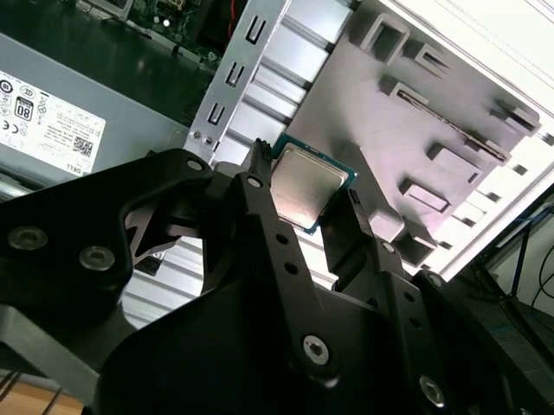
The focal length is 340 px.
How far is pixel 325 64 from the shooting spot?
0.318 m

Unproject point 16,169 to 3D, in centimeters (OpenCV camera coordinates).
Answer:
(-15.7, -2.2, 20.5)

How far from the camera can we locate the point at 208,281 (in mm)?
106

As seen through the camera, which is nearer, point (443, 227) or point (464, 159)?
point (464, 159)

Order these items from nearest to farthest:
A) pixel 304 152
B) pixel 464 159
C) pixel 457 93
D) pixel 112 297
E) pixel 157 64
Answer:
pixel 112 297 < pixel 304 152 < pixel 157 64 < pixel 457 93 < pixel 464 159

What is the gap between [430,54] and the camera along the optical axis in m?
0.291

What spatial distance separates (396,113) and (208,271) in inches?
11.52

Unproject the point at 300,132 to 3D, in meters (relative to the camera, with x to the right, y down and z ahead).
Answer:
(0.025, -0.075, 0.351)

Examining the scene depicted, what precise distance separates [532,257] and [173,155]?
5.332 ft

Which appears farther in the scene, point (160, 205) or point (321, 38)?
point (321, 38)

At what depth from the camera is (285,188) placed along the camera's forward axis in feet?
0.474

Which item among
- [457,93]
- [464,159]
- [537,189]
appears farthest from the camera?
[537,189]

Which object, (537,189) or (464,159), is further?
(537,189)

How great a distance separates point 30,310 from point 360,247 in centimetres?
9.8

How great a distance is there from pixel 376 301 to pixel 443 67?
281 millimetres

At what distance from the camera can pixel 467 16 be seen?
29.7 cm

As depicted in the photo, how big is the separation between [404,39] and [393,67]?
4.6 centimetres

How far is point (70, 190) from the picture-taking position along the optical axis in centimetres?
7.8

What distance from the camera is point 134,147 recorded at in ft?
0.652

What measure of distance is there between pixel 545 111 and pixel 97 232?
424mm

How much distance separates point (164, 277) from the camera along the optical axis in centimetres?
45.8

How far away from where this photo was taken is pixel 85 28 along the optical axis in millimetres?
285

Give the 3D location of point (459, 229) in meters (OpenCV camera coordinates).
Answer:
(0.225, 0.030, 0.418)
